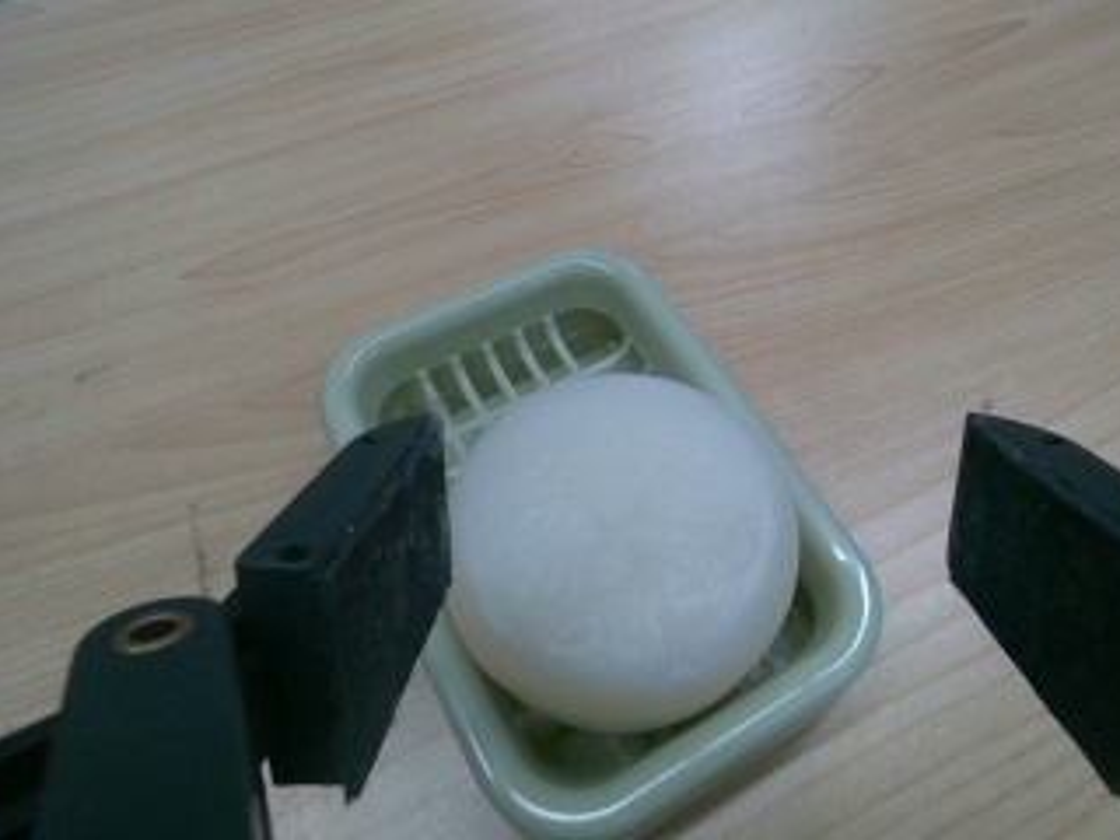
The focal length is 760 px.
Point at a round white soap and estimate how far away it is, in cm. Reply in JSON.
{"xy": [621, 505], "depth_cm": 13.1}
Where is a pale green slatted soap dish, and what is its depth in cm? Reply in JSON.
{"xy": [572, 320], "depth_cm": 19.7}
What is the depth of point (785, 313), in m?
0.225
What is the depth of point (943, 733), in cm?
16.5
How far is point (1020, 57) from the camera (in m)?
0.289
